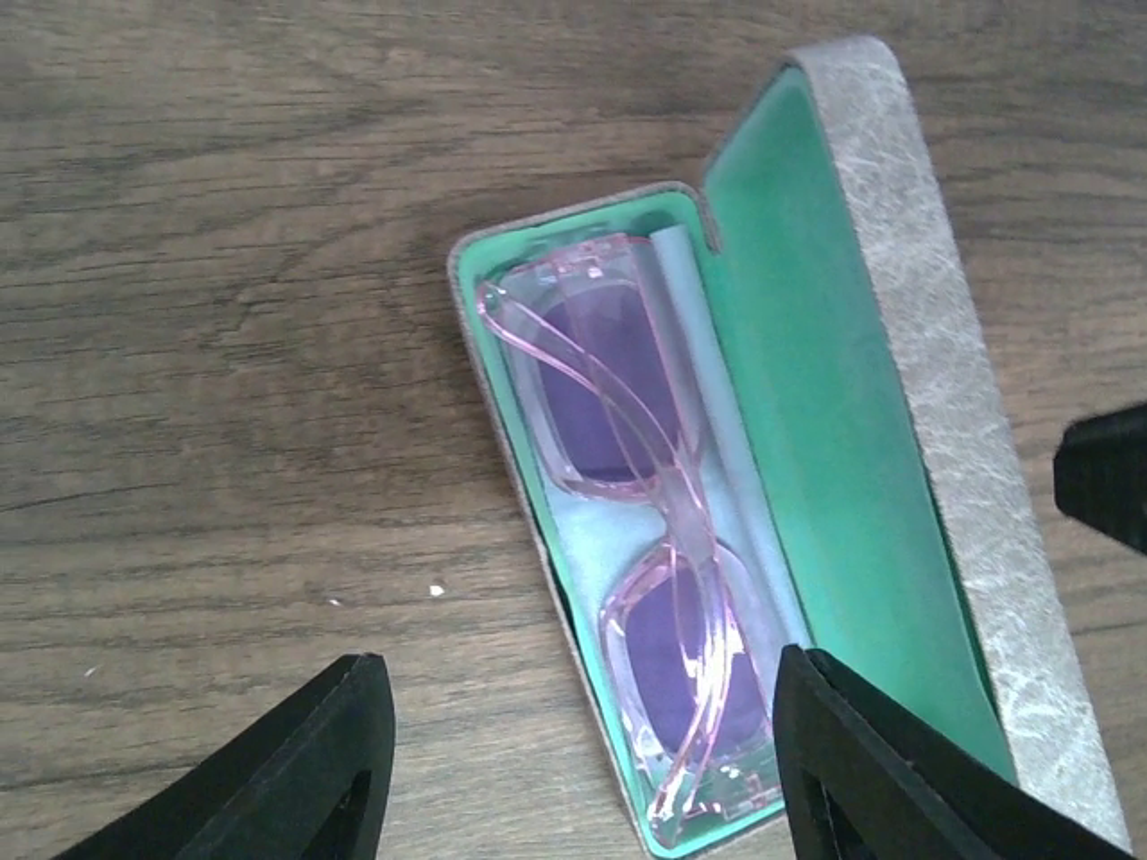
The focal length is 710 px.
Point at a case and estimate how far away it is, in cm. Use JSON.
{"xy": [857, 466], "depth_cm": 13.5}
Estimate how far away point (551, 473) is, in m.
0.173
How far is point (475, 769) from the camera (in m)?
0.177
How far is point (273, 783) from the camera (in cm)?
6.1
